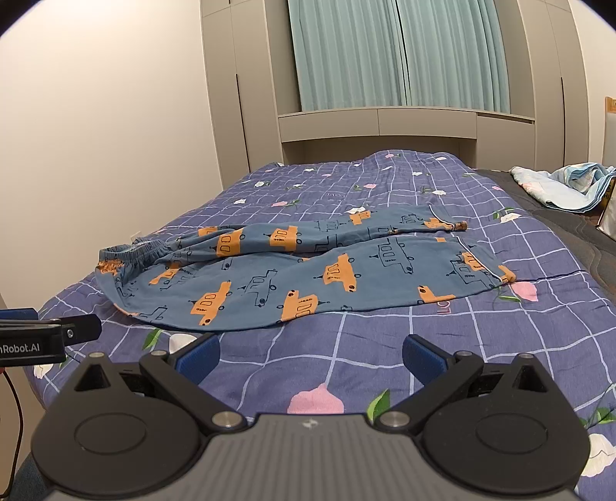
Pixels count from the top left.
Depth reading at the purple checked quilt at (347, 366)? Roughly is fine.
Roughly 9 inches.
Need to know the nearer one: pixel (484, 205) or pixel (345, 238).
Going with pixel (345, 238).
Estimate the distance from the camera to pixel (150, 392). Roughly is fine.
3 inches from the camera.
